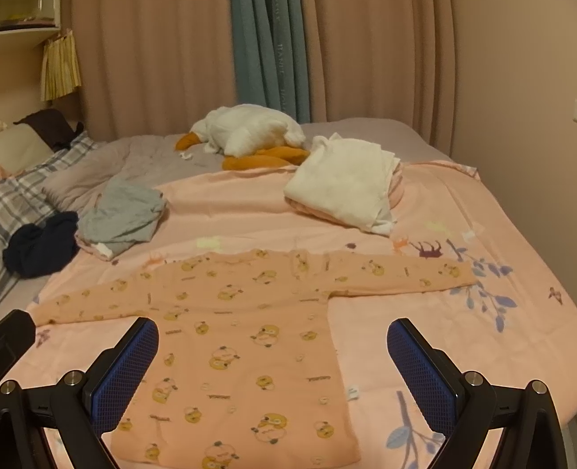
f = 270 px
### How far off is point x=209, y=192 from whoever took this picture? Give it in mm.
about 775 mm

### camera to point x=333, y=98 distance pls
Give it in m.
about 1.320 m

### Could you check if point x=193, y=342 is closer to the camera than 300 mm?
no

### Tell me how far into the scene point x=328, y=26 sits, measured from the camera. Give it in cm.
about 108.5 cm

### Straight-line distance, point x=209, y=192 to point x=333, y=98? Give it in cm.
about 94.3 cm

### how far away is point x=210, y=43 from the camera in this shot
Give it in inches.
about 43.9 in

